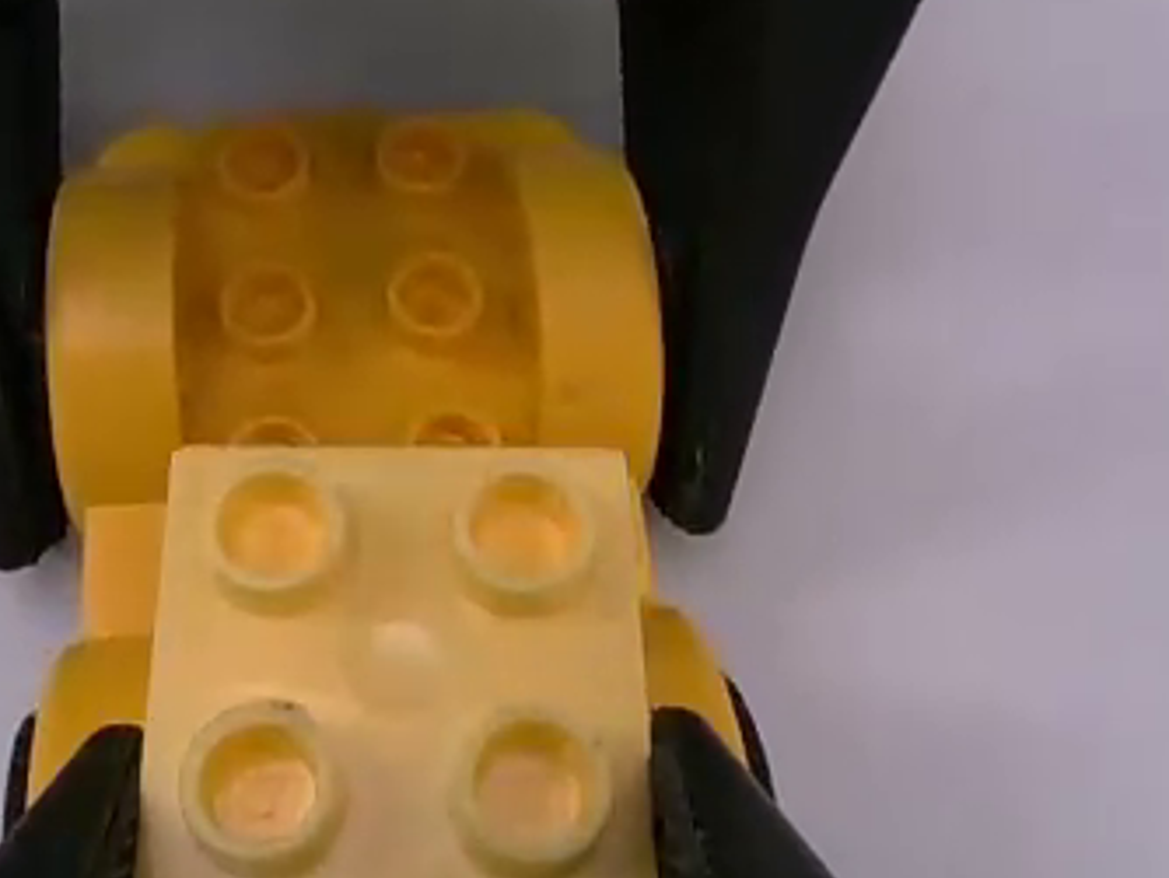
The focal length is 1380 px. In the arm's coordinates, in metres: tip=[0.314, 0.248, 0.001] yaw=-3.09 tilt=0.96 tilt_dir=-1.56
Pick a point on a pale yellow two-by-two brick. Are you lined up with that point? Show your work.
Pale yellow two-by-two brick: pixel (400, 634)
Spot straight below the gripper: (392, 802)
Gap right in the picture ≈ -0.001 m
Gap up in the picture ≈ 0.009 m
Picture right, in the arm's axes = (cos(yaw), sin(yaw)) = (cos(-3.09), sin(-3.09)) = (-0.999, -0.052)
Picture up, in the arm's axes = (-sin(yaw), cos(yaw)) = (0.052, -0.999)
Move = gap right × picture right + gap up × picture up = -0.001 × (-0.999, -0.052) + 0.009 × (0.052, -0.999) = (0.001, -0.009) m
Goal = tip + move = (0.314, 0.248) + (0.001, -0.009) = (0.315, 0.239) m
Distance to move = √(0.001² + (-0.009)²) = 0.009 m
Lined up (within 0.02 m)? 0.009 < 0.02, so yes
